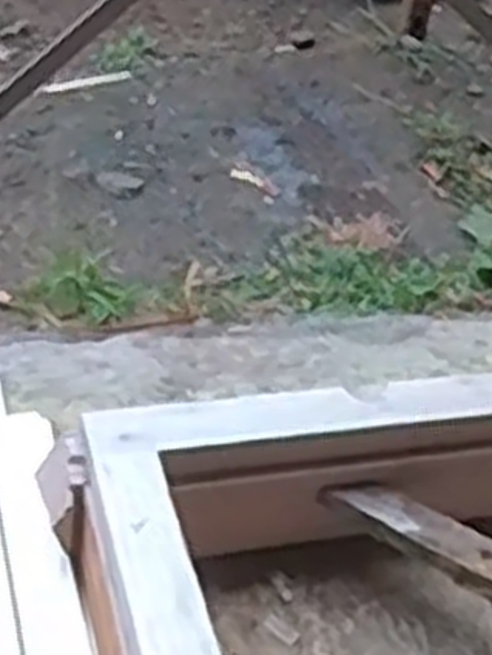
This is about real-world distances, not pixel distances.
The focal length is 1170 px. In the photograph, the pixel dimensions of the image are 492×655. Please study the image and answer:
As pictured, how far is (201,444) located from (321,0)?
1.47 meters

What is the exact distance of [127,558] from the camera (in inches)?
28.47

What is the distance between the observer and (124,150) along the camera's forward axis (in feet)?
5.08

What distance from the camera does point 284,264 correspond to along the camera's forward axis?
1362 millimetres

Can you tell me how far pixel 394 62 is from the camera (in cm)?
187.2

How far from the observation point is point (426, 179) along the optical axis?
1.58 m

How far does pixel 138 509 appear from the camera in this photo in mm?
754

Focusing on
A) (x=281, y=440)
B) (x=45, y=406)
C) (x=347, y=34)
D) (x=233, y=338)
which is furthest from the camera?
(x=347, y=34)

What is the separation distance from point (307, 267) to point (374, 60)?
0.65 metres

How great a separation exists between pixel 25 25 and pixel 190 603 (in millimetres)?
1453

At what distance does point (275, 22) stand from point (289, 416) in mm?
1312

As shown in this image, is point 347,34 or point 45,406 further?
point 347,34

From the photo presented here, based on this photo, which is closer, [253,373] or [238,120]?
[253,373]

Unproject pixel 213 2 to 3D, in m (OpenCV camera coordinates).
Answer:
(-0.059, -0.589, 2.075)

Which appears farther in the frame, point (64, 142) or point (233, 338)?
point (64, 142)

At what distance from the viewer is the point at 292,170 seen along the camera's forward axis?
155.0 cm

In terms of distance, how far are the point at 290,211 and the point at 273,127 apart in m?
0.22

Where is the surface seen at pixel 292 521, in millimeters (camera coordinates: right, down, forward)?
(33, 136, 861)

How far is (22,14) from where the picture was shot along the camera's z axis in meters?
1.99

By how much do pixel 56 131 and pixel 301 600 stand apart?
34.57 inches

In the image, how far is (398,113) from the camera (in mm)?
1739

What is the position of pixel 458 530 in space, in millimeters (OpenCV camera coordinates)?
(147, 138, 837)

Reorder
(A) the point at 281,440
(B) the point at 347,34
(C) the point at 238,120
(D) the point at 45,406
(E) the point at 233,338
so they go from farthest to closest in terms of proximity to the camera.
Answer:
(B) the point at 347,34
(C) the point at 238,120
(E) the point at 233,338
(D) the point at 45,406
(A) the point at 281,440
